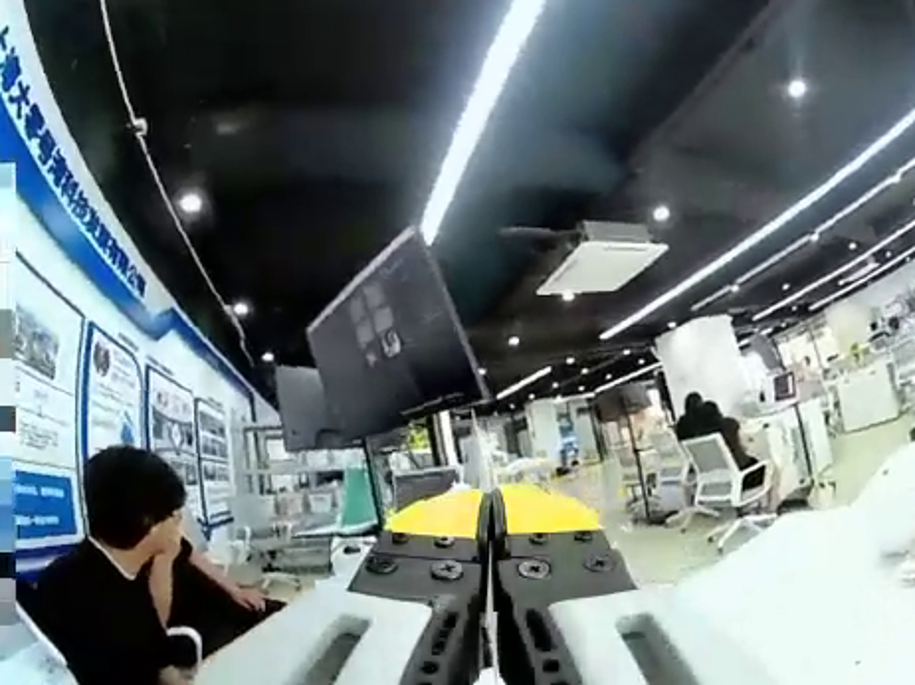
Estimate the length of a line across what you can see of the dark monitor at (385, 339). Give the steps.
Actual size ≈ 33.7 cm
Opposite edges: (360, 273), (415, 416)
Apparent size = √((415 − 360)² + (416 − 273)²) = 153 px
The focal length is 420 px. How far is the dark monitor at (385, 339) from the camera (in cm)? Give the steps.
Depth = focal length × actual size / apparent size = 420 × 33.7 / 153 = 92.5 cm
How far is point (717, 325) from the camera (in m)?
5.836
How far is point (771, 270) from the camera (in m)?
4.892
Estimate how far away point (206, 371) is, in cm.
327.4
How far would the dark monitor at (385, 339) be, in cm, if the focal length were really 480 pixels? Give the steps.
Depth = focal length × actual size / apparent size = 480 × 33.7 / 153 = 105.7 cm
